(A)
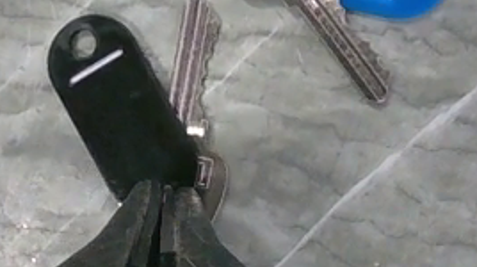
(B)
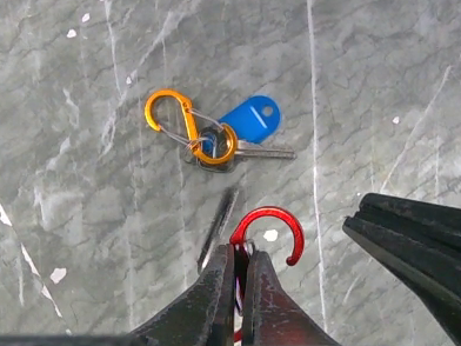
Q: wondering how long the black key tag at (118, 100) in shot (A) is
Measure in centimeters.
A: It comes to about 4.3 cm.
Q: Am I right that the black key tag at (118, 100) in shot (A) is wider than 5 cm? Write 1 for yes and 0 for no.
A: 0
